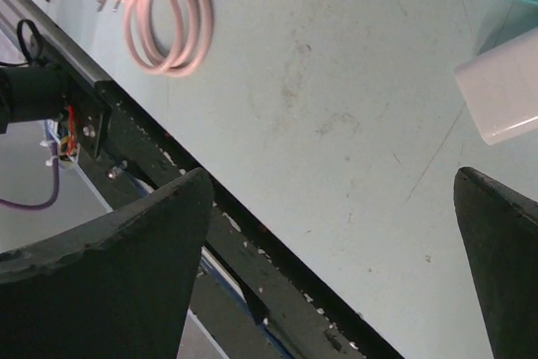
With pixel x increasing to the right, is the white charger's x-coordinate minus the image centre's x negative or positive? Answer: positive
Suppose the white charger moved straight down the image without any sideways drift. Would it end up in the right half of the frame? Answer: yes
